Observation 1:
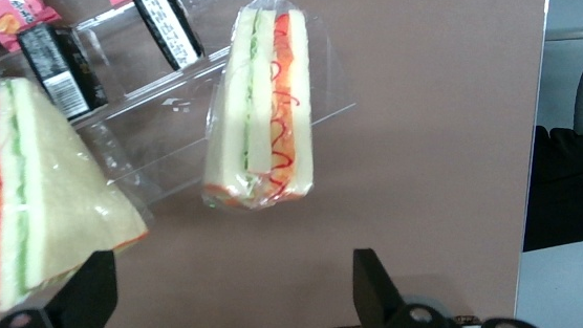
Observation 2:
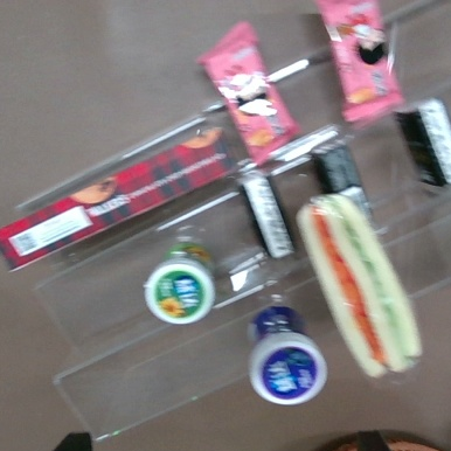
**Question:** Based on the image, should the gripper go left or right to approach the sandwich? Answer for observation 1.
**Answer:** Left.

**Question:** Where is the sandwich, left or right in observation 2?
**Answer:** Right.

